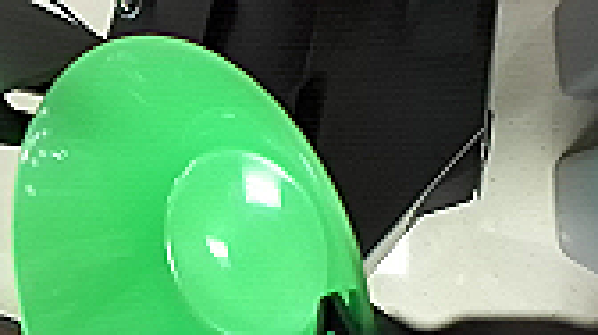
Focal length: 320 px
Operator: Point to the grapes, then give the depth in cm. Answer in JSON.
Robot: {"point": null, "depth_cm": null}
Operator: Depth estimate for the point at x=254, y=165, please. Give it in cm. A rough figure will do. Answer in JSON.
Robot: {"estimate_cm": 16}
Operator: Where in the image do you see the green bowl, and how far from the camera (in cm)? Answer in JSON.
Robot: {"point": [179, 197], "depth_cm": 18}
